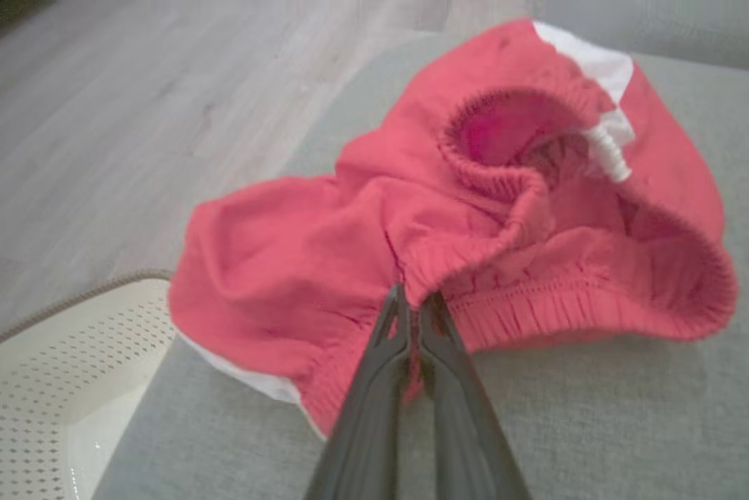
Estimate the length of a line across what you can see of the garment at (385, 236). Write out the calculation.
True size: about 22.8 cm
Edges: (170, 292), (699, 156)
Apparent size = sqrt((699 - 170)^2 + (292 - 156)^2) = 546 px
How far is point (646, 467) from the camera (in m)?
0.10
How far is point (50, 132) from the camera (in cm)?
78.5
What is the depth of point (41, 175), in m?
0.71
